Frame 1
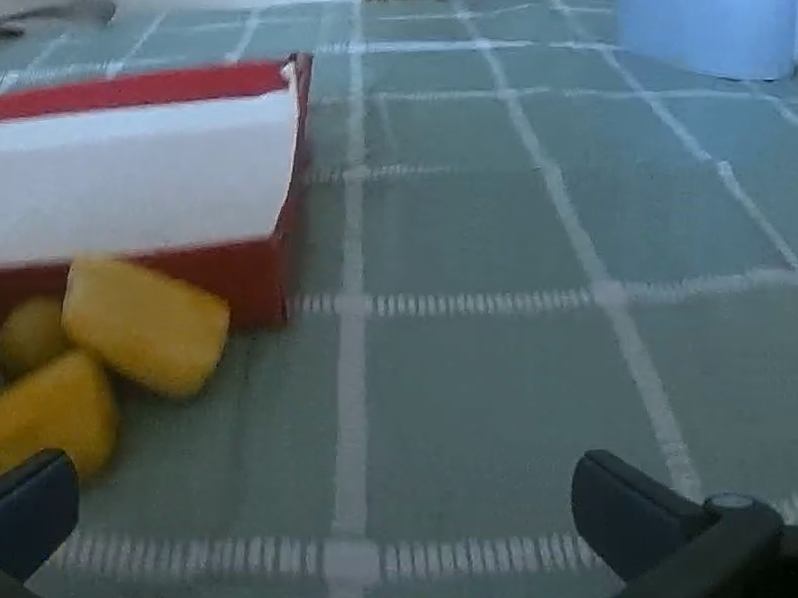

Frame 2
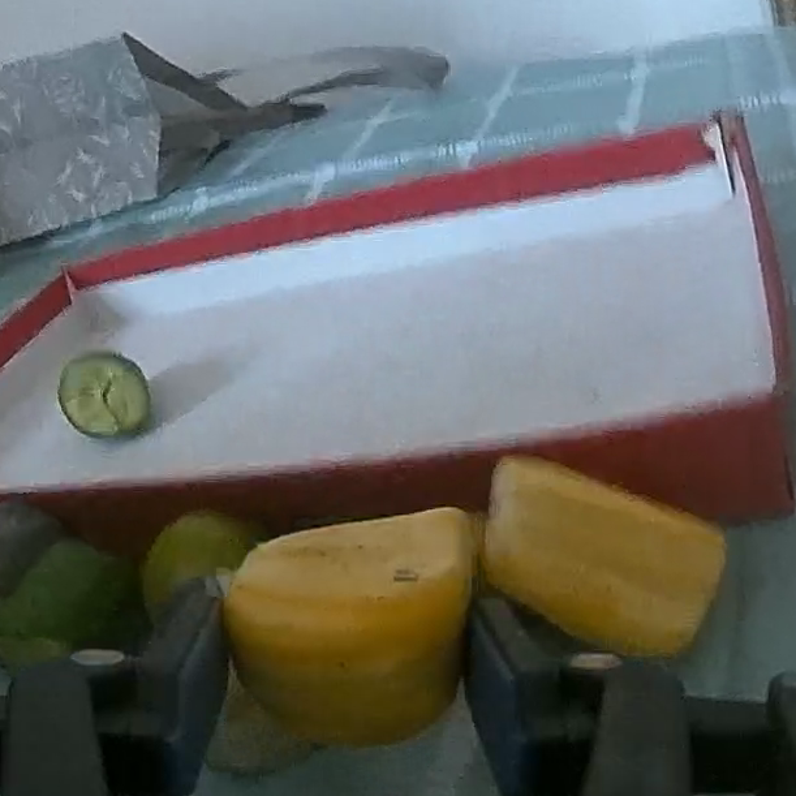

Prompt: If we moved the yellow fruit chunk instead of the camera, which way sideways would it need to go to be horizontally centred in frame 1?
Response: right

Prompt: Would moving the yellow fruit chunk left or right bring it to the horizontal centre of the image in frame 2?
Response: left

